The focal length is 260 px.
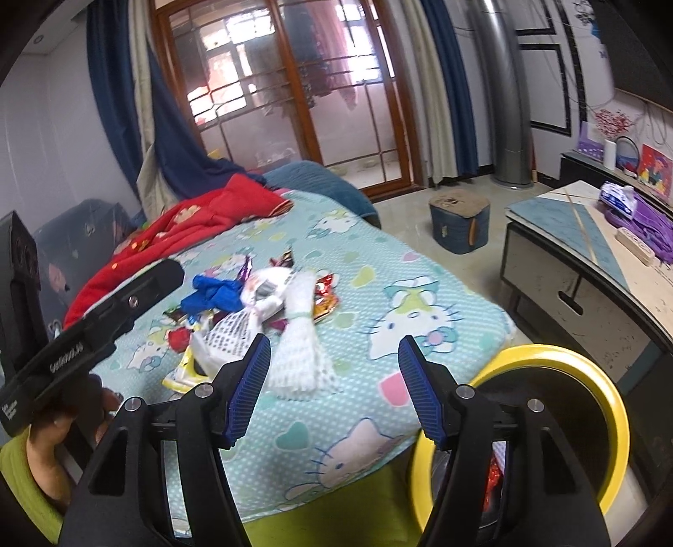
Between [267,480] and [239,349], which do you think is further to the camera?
[239,349]

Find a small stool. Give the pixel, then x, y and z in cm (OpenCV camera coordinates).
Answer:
(459,225), at (60.7, -24.6, 113.8)

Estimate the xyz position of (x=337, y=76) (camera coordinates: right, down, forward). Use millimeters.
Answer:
(24, -1520, 1532)

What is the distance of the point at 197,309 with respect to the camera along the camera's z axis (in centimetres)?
26.6

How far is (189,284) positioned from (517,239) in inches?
35.04

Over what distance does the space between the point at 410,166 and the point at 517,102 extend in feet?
3.841

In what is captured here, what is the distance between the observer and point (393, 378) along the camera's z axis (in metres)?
0.208

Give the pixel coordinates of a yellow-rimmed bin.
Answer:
(547, 400)

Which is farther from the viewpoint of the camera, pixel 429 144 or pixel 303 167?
pixel 429 144

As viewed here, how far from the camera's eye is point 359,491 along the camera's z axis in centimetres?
19.2

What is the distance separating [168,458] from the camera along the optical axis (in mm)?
166

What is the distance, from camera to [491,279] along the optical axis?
40.62 inches

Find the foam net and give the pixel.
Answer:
[301, 337]

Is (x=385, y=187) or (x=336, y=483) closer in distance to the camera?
(x=336, y=483)

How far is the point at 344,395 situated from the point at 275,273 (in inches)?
6.56

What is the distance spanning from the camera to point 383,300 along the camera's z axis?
29.3cm

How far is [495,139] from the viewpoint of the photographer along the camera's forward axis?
1678 millimetres

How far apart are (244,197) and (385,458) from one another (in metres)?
0.609

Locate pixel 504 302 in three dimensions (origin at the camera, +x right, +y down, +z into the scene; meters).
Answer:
(0.714, 0.110, 0.908)

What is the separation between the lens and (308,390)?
197mm
